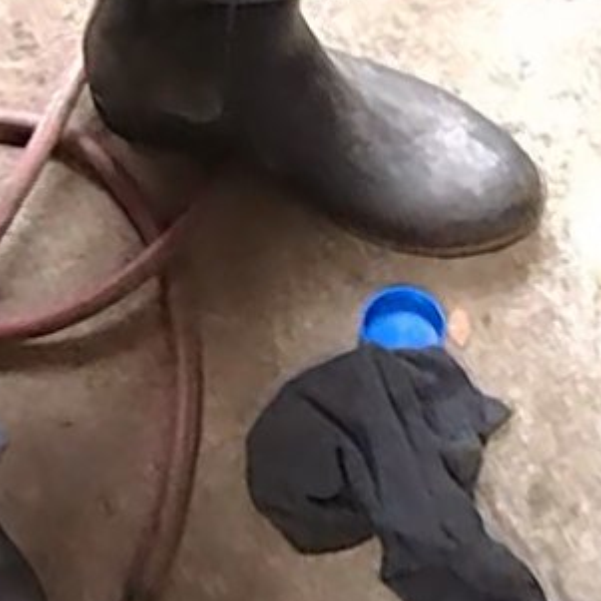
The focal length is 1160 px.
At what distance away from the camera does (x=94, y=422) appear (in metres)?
0.607

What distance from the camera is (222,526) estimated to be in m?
0.589

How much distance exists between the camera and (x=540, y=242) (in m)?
0.659

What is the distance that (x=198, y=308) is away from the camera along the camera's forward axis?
24.87 inches

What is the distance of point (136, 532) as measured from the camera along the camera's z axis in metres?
0.584

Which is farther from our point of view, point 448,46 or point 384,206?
point 448,46

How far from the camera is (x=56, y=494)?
588mm

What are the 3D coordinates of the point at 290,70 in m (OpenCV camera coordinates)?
(-0.006, -0.118, 0.604)

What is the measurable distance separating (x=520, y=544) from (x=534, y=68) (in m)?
0.285

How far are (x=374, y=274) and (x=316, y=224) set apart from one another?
4.4 cm

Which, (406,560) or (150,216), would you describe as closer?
(406,560)

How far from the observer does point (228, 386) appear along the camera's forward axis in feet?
2.023

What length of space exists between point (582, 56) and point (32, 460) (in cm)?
40.0

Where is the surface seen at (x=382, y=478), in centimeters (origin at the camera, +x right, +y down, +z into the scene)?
(3.9, 8.6, 56.8)

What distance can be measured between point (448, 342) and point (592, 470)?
0.323 feet

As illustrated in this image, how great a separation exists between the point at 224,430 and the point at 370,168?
157 mm

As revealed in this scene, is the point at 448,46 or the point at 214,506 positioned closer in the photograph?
the point at 214,506

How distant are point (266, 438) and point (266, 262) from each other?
4.25 inches

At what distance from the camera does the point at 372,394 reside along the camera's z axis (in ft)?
1.940

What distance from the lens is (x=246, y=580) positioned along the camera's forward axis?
0.578 metres

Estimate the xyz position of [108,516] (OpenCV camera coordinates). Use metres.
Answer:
(-0.098, 0.110, 0.586)
